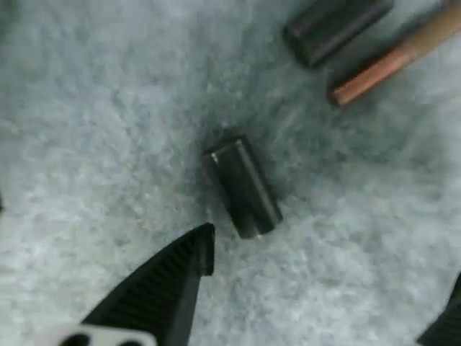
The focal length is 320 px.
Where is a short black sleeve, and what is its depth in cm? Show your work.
Pixel: (241, 186)
Edge pixels: (219, 141), (263, 234)
Apparent span = √((263 - 219)² + (234 - 141)²) = 103 px
Physical span ≈ 3.7 cm
Depth = focal length × physical span / apparent span = 320 × 3.7 / 103 = 11.5 cm
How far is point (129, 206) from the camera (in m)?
0.123
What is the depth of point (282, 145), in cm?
12.3
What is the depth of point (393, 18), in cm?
12.0
